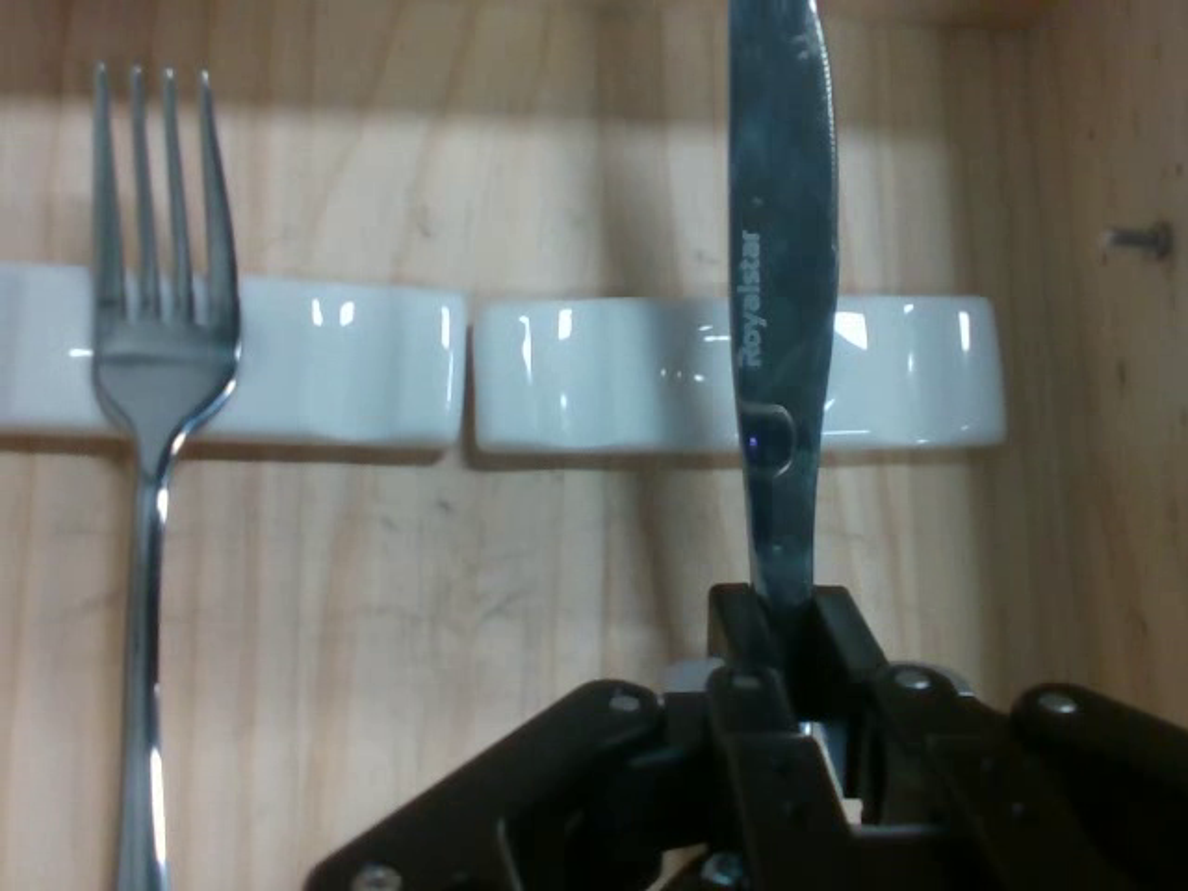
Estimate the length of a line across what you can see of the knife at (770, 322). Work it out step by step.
Real size ≈ 1.5 cm
Edge pixels: (730, 322), (834, 322)
Size in pixels = 834 - 730 = 104 px
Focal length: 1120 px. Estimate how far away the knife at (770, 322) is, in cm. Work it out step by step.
Distance = focal length · real size / size in pixels = 1120 · 1.5 / 104 = 16.2 cm
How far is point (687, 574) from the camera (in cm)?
24.2
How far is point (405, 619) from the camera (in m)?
0.233
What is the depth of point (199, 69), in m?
0.249
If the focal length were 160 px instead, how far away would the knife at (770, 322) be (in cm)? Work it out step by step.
Distance = focal length · real size / size in pixels = 160 · 1.5 / 104 = 2.3 cm
